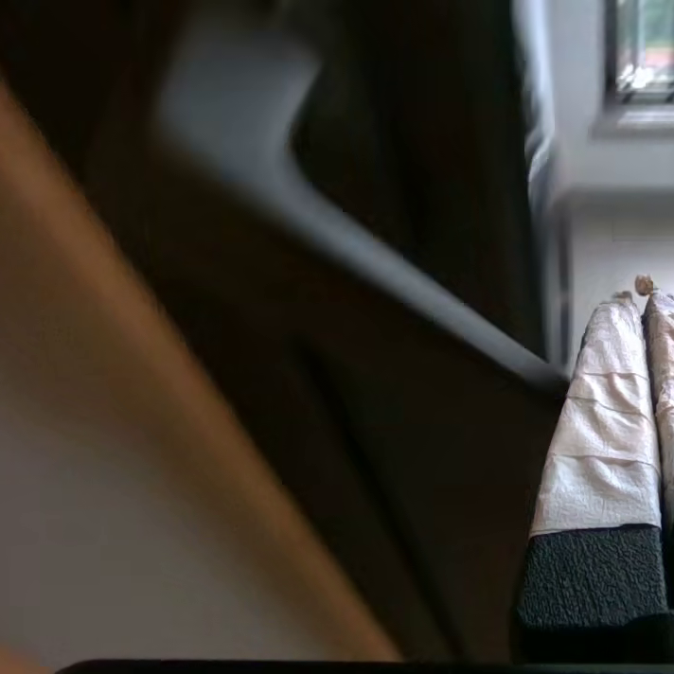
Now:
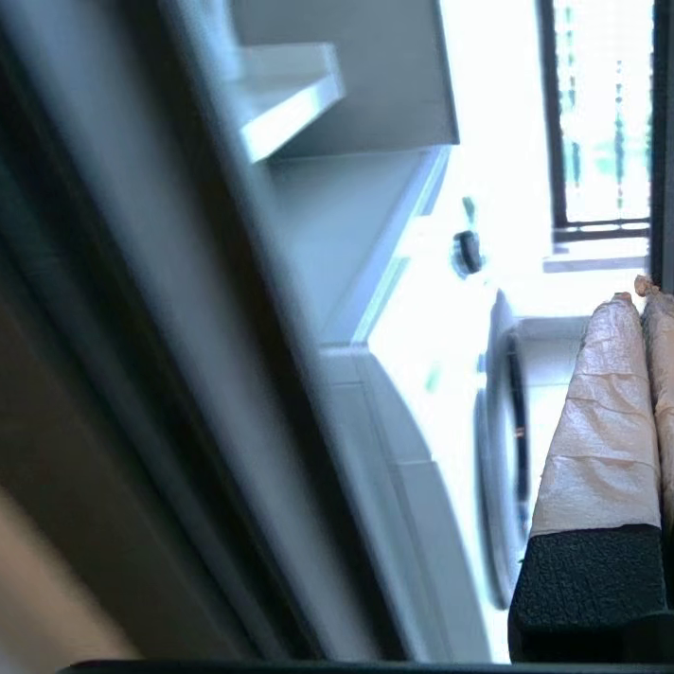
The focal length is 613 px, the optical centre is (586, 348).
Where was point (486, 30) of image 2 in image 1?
out of view
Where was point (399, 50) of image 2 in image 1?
out of view
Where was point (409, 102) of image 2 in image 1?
out of view
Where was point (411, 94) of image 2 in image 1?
out of view
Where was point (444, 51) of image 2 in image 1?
out of view
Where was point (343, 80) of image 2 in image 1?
out of view
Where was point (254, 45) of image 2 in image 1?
out of view
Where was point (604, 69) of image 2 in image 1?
out of view
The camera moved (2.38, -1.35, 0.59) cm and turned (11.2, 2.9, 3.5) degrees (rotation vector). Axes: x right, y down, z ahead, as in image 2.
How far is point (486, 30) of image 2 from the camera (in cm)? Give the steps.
Same point in image 1: out of view, so can't triangulate
Depth ~ 151.8 cm
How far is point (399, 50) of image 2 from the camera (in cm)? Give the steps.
Same point in image 1: out of view, so can't triangulate
Depth ~ 94.2 cm
